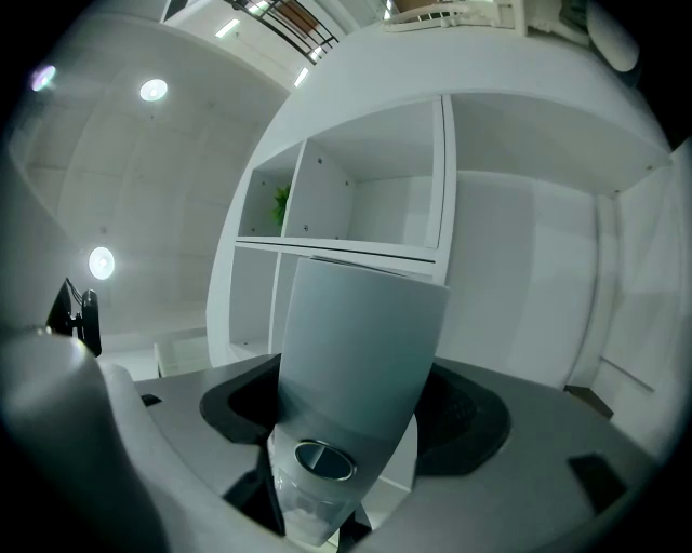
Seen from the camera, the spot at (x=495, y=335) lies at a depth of 30.0cm.
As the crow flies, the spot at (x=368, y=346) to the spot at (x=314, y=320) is 2.8cm.
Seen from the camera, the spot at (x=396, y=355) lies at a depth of 7.2cm.
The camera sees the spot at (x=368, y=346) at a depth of 7.2cm.
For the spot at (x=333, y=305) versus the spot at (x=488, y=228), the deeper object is the spot at (x=488, y=228).
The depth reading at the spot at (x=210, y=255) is 284.4cm.
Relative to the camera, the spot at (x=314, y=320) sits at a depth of 7.6cm.
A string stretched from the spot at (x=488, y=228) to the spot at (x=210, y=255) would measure 414.0cm.
